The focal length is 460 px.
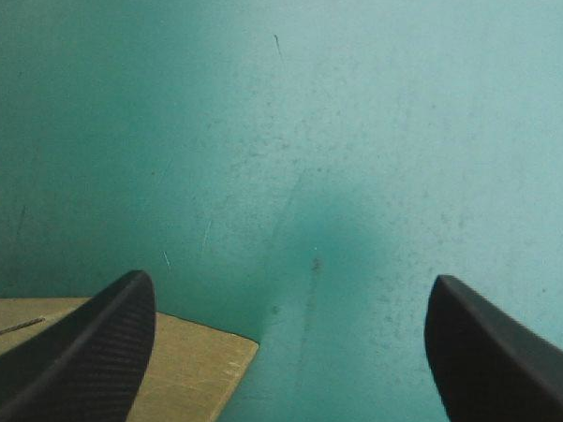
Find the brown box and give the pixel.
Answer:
(198, 365)

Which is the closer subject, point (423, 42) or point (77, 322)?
point (77, 322)

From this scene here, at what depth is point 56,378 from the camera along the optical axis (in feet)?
0.25

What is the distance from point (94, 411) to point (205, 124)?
22.1 centimetres

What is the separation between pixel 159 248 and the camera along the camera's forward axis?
11.68 inches

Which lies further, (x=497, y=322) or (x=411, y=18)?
(x=411, y=18)

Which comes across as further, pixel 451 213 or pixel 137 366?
pixel 451 213

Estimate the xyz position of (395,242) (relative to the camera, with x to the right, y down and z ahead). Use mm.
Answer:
(70, 19, 284)

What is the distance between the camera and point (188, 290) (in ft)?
0.97

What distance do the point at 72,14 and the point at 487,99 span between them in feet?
0.88

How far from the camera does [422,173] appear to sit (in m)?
0.28

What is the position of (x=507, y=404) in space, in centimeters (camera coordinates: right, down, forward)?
(4.0, 3.4, 8.5)

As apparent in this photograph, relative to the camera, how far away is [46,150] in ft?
0.99

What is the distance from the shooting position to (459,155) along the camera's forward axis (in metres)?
0.28

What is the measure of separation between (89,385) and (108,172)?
9.06 inches

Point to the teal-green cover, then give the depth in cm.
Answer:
(362, 122), 28.4 cm

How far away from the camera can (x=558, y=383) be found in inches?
2.93

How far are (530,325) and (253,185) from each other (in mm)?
184

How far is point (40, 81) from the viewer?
30.2 centimetres
